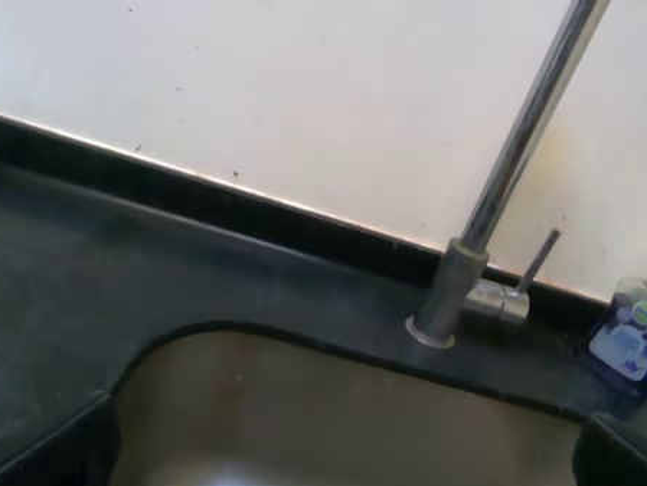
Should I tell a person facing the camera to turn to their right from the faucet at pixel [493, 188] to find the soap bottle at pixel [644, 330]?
no
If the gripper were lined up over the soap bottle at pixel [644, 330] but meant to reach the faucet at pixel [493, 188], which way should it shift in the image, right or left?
left
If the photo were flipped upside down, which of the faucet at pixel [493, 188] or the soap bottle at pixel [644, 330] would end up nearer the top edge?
the soap bottle
